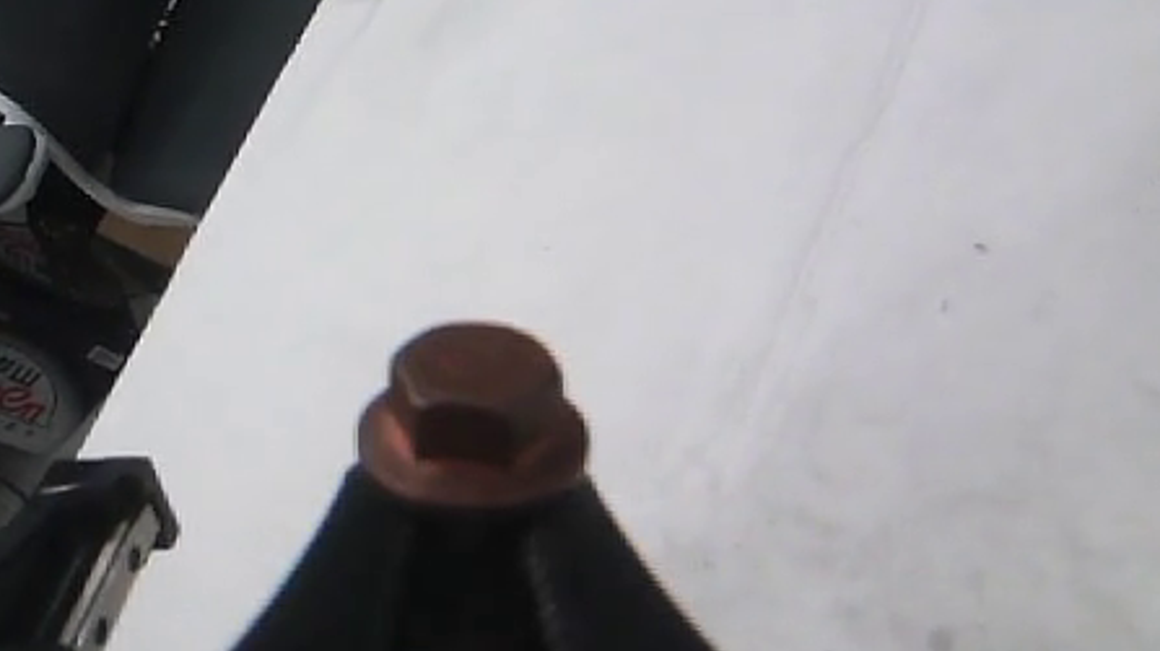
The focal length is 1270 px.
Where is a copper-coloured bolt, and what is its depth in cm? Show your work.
Pixel: (476, 429)
Edge pixels: (364, 416), (580, 416)
Span in pixels = 580 − 364 = 216 px
Real span ≈ 1.9 cm
Distance from the camera = focal length × real span / span in pixels = 1270 × 1.9 / 216 = 11.2 cm
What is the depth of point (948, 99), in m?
0.47
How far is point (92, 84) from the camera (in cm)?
154.8
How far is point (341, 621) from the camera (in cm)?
8.8
